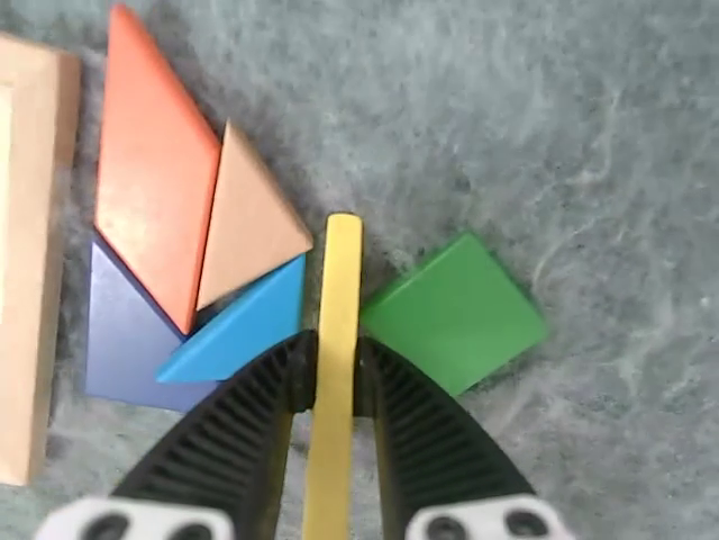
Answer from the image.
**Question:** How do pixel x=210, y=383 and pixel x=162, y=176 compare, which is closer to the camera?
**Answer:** pixel x=162, y=176

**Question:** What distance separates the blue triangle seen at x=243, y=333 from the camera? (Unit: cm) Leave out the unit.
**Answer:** 12.8

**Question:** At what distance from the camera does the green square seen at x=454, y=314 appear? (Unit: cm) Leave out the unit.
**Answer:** 13.0

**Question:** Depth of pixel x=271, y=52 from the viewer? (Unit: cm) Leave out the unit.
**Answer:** 11.3

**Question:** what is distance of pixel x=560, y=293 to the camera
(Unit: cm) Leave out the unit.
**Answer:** 13.4

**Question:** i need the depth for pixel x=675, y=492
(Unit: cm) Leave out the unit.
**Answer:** 15.9

